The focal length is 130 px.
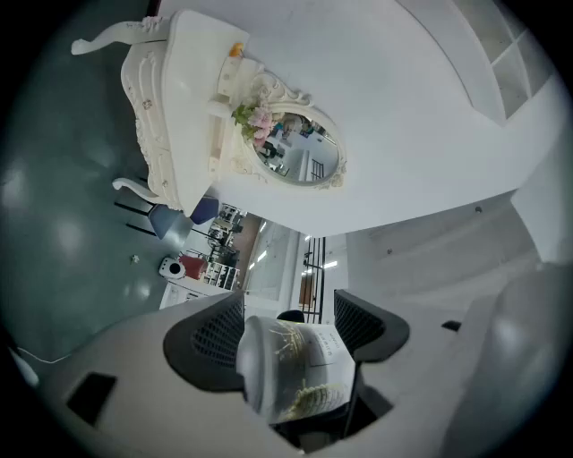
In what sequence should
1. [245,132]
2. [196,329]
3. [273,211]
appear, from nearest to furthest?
[196,329], [245,132], [273,211]

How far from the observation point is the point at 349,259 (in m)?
4.269

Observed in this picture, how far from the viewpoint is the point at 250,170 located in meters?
0.883

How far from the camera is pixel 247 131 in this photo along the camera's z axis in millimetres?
497

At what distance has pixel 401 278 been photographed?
3.248m

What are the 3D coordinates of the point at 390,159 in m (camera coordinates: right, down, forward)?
(0.621, -0.411, 0.658)

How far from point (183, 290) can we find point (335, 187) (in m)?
3.094

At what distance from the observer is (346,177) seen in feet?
2.700

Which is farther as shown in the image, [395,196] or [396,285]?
[396,285]

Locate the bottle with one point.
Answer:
(301, 366)

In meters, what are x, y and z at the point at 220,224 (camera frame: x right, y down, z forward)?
(-3.089, -0.135, 5.765)

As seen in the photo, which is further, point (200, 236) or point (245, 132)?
point (200, 236)

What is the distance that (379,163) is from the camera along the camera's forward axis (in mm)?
695

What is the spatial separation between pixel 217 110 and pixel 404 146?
3.213 feet

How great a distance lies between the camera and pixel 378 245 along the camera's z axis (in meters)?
4.152

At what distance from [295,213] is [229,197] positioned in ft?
2.177

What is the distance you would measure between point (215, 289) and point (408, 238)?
5.375m

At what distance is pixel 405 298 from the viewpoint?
2.956 metres
